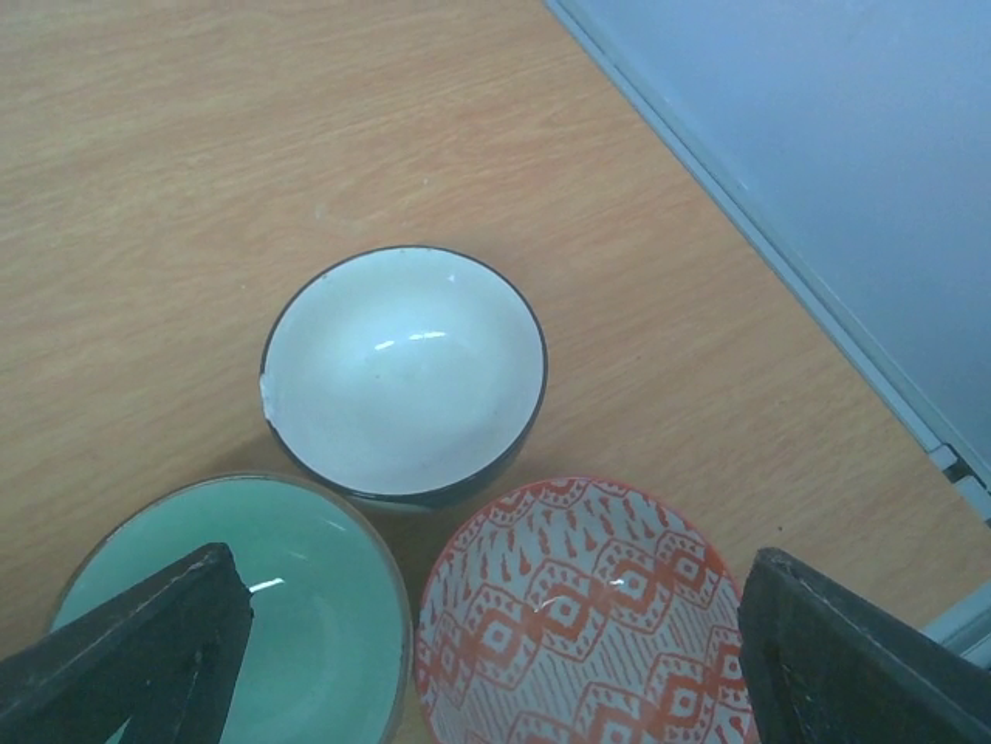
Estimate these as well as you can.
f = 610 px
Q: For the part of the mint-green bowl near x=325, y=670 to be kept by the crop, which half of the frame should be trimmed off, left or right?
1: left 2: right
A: 2
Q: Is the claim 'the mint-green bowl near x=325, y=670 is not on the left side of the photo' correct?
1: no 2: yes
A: 1
